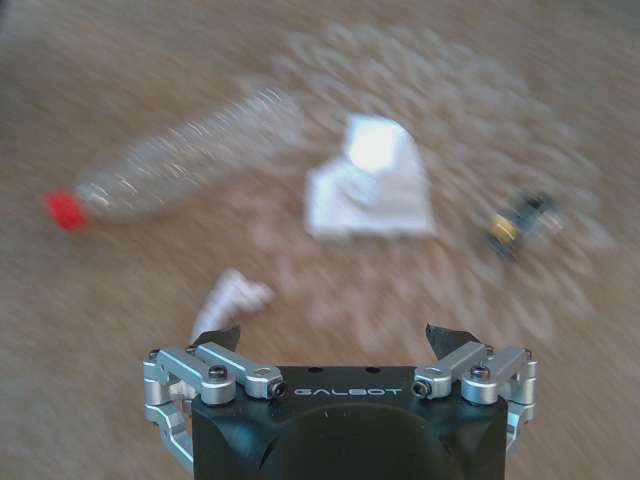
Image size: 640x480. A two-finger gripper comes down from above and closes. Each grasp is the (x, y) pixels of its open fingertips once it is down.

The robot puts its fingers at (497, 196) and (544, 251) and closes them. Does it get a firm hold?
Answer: Yes

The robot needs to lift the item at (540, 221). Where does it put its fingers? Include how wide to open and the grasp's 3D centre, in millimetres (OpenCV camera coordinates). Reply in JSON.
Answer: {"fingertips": [[499, 204], [537, 246]], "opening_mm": 57, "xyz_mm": [213, -19, 408]}

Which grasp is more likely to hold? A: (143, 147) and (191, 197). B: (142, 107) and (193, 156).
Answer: A

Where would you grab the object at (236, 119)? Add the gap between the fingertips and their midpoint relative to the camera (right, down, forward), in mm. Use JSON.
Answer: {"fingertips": [[163, 135], [210, 191]], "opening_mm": 75, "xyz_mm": [-120, -74, 364]}

